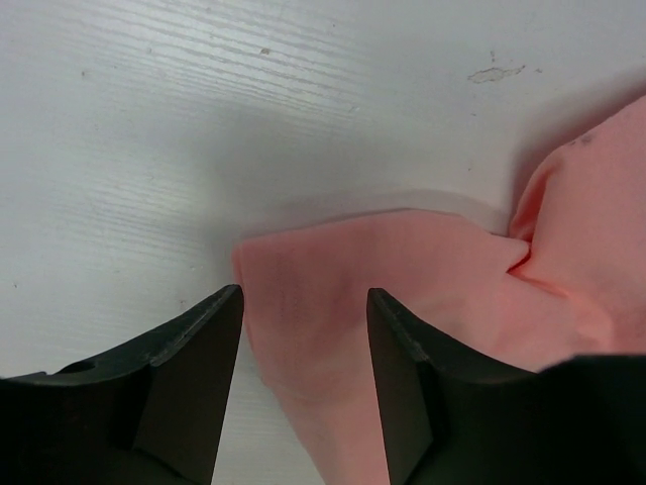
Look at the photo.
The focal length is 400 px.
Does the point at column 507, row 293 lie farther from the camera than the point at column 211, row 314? yes
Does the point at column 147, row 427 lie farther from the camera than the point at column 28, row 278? no
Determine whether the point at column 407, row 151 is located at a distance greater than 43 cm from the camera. no
